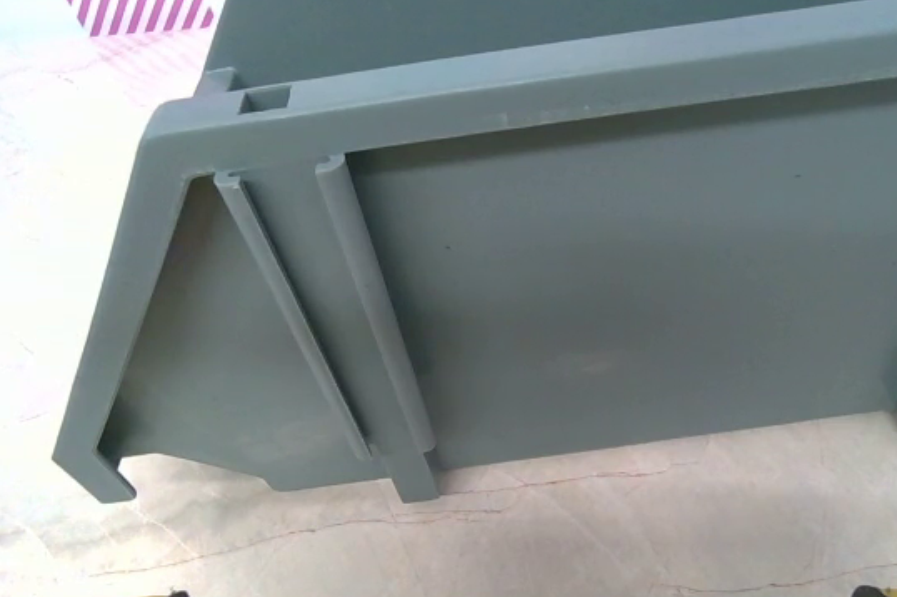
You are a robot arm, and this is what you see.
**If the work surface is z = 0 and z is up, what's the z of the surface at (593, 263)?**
About 7.6 cm.

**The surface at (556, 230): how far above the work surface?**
About 8.6 cm.

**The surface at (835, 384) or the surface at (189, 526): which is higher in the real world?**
The surface at (835, 384).

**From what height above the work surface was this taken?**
About 16.1 cm.

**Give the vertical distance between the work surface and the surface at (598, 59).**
About 11.6 cm.

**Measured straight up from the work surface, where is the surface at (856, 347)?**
About 3.8 cm.

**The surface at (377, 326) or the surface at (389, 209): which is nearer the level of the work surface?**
The surface at (377, 326).

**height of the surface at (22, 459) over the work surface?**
About 0.0 cm.

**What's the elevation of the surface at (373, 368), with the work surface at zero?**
About 6.1 cm.

